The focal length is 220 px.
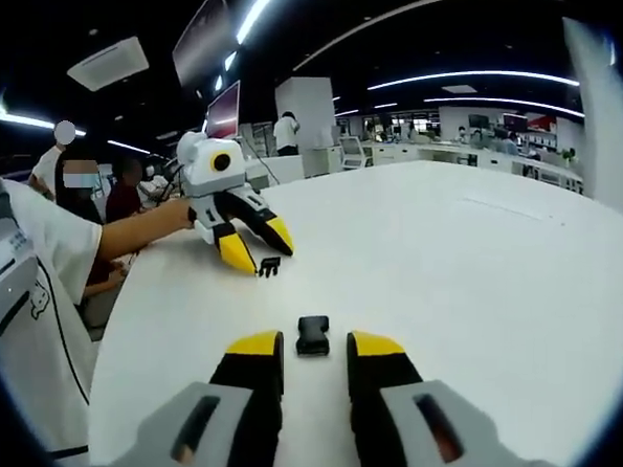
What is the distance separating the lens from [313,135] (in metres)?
4.661

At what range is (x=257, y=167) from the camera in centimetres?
195.1

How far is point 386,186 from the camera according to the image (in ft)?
1.712

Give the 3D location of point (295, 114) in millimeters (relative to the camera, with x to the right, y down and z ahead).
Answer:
(-363, -2666, 4426)

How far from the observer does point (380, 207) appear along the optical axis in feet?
1.283

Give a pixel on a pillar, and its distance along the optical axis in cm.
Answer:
[302,109], 442.1 cm

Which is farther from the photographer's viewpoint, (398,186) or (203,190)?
(398,186)

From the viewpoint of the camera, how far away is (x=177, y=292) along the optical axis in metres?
0.202

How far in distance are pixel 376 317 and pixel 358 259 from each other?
92 mm

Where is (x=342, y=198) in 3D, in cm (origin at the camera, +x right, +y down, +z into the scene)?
(6.7, -7.5, 46.3)

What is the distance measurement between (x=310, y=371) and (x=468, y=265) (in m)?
0.198

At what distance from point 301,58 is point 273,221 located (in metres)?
4.675

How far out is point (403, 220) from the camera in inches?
12.86

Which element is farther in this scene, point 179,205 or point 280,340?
point 179,205

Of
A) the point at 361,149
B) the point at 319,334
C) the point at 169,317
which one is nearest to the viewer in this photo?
the point at 319,334

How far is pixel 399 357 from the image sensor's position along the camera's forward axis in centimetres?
7.8

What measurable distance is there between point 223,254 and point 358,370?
0.192 m

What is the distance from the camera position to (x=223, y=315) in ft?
0.553
